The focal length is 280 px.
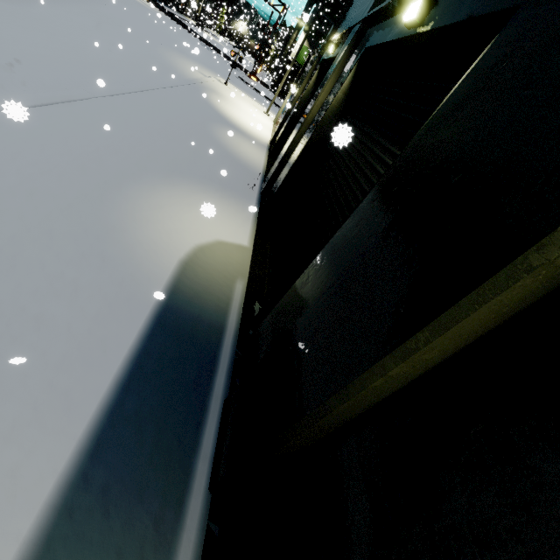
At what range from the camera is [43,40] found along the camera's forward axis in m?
8.87

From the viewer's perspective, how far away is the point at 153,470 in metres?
2.53

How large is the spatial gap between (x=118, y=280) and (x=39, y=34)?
1109cm

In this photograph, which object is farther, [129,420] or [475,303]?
[129,420]

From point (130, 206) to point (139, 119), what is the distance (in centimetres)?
459

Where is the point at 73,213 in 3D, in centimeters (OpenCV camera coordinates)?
(-306, -99, 415)

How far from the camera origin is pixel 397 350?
1427 millimetres

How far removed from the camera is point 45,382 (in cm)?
254

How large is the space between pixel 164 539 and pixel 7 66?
9.99m

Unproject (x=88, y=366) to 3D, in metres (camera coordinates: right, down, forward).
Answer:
(-1.94, 0.87, 2.84)

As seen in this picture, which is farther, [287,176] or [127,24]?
[127,24]

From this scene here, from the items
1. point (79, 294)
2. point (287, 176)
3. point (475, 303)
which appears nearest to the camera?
point (475, 303)

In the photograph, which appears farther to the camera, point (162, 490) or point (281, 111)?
point (281, 111)

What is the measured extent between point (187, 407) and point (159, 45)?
25820mm

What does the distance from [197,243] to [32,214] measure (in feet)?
7.68

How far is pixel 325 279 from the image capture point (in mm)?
2912

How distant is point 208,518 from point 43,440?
1.60 m

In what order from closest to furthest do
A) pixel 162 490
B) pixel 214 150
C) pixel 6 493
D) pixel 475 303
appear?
1. pixel 475 303
2. pixel 6 493
3. pixel 162 490
4. pixel 214 150

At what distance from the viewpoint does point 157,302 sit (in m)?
3.85

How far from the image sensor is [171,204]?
579 cm

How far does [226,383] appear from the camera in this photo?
355 centimetres

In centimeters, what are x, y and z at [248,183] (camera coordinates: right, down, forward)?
(-102, -317, 917)

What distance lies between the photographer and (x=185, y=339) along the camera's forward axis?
367cm
